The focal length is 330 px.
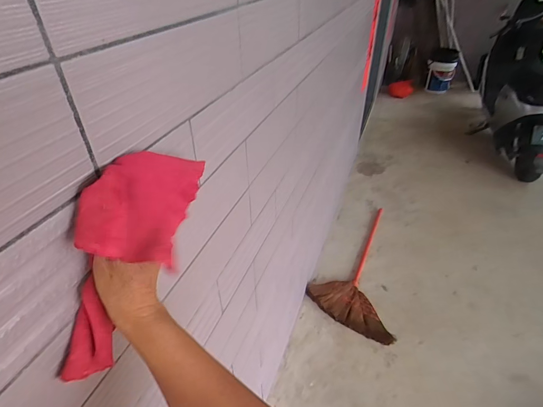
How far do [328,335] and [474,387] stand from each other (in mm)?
548

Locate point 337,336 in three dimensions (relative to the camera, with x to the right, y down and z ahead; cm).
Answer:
(28.6, 57.9, 144.0)

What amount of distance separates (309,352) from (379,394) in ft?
1.04

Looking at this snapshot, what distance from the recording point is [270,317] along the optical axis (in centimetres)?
105.0

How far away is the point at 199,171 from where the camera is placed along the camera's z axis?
355 millimetres

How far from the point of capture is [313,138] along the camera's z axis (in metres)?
1.07

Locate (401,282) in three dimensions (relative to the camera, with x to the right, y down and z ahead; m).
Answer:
(0.624, 0.380, 1.579)

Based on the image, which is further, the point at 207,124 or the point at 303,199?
the point at 303,199

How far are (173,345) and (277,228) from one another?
0.63m

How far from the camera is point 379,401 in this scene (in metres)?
1.20

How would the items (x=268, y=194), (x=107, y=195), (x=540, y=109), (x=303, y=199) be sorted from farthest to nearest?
1. (x=540, y=109)
2. (x=303, y=199)
3. (x=268, y=194)
4. (x=107, y=195)

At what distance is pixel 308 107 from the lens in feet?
3.01

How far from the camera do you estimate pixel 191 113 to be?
0.41 meters

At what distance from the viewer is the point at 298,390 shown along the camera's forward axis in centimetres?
130.2

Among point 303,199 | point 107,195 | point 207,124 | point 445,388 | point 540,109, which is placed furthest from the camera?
point 540,109

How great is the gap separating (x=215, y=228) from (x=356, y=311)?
1174 millimetres

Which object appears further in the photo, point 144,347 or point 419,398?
point 419,398

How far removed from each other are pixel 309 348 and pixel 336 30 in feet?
4.05

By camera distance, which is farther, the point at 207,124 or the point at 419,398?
the point at 419,398

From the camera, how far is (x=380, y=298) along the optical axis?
163.2 centimetres

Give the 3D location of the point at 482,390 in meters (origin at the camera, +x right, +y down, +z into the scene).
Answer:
(0.730, 0.646, 1.140)

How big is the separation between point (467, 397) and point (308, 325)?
0.64 meters

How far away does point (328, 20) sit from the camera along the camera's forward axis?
0.94 meters
